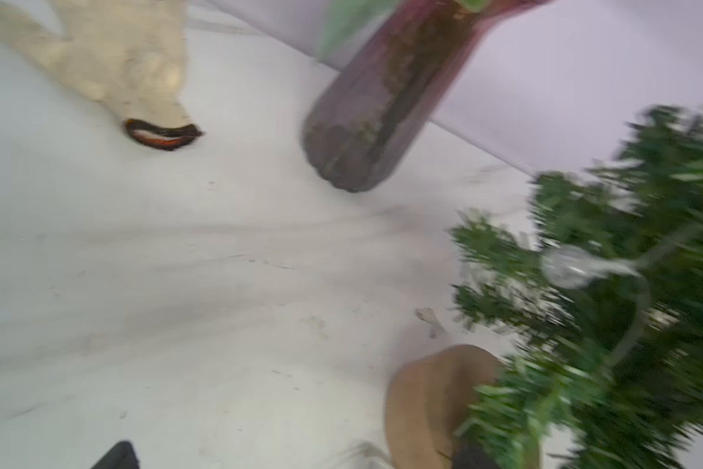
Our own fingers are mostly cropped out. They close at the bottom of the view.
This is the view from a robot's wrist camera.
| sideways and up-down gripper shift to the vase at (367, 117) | right: 6 cm / up: 2 cm |
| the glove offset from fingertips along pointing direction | 30 cm |
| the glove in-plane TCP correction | left: 16 cm / up: 6 cm |
